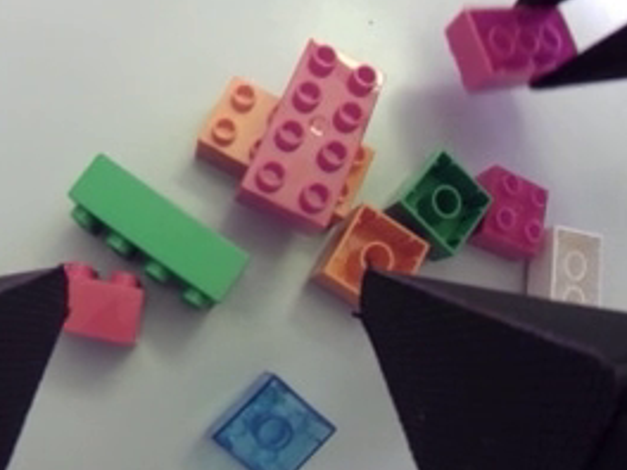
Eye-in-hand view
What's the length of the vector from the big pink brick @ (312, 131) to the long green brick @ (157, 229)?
6.1 cm

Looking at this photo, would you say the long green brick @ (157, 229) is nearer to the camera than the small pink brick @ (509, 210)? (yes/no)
Yes

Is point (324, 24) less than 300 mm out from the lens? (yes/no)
Yes

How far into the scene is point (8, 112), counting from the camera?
19.3 cm

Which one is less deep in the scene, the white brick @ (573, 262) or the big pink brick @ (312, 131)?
The big pink brick

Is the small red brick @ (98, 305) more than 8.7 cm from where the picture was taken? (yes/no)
Yes

